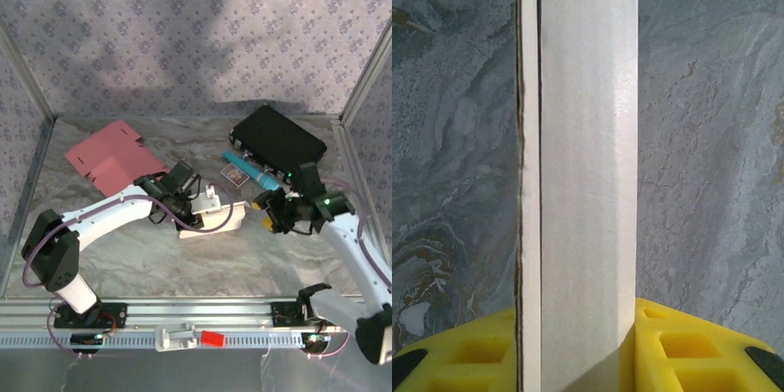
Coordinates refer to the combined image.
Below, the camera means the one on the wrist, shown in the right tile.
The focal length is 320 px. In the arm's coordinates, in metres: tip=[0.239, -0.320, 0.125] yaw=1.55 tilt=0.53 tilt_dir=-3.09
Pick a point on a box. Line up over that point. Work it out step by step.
Box: at (587, 163)
Going straight down, the gripper lands at: (583, 317)
Gap right in the picture ≈ 0.002 m
Gap up in the picture ≈ 0.040 m
Picture right, in the arm's axes = (cos(yaw), sin(yaw)) = (cos(1.55), sin(1.55)) = (0.021, 1.000)
Picture up, in the arm's axes = (-sin(yaw), cos(yaw)) = (-1.000, 0.021)
Move = gap right × picture right + gap up × picture up = 0.002 × (0.021, 1.000) + 0.040 × (-1.000, 0.021) = (-0.040, 0.003) m
New position = tip + move = (0.239, -0.320) + (-0.040, 0.003) = (0.199, -0.317) m
Distance to move = √((-0.040)² + 0.003²) = 0.040 m
Lined up before the move (within 0.02 m)? 0.040 ≥ 0.02, so no
